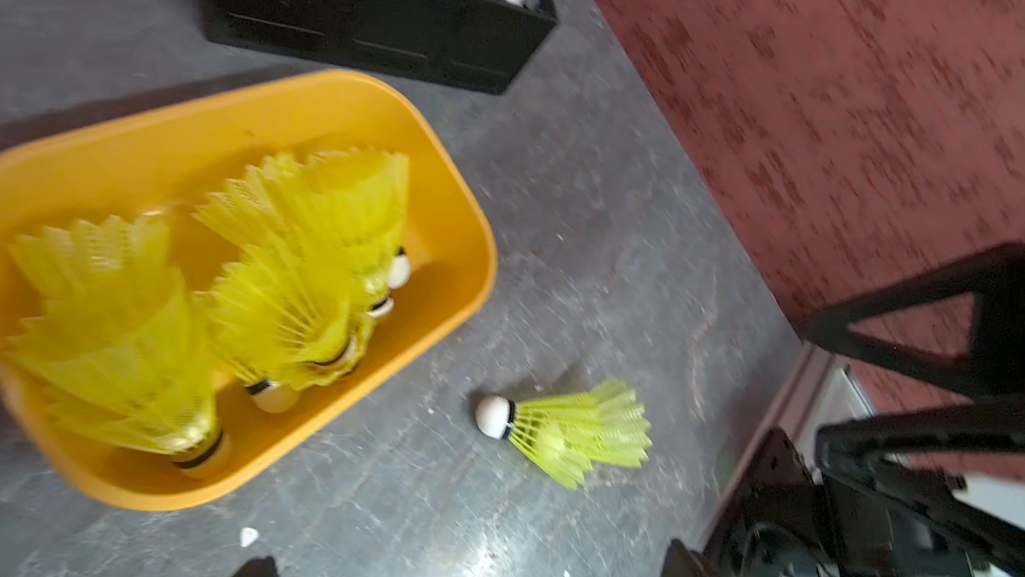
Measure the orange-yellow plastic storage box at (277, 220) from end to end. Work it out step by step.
Real size: about 24.8 cm
Edges: (1, 393), (429, 126)
Size in the image = sqrt((429 - 1)^2 + (393 - 126)^2) = 504 px
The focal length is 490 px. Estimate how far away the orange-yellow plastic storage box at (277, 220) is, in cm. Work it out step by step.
Distance from the camera = focal length * real size / size in the image = 490 * 24.8 / 504 = 24.1 cm
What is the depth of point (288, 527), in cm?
27.1
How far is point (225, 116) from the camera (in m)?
0.26
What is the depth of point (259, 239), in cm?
26.0
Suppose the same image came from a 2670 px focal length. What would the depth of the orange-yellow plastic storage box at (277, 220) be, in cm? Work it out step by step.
Distance from the camera = focal length * real size / size in the image = 2670 * 24.8 / 504 = 131.4 cm
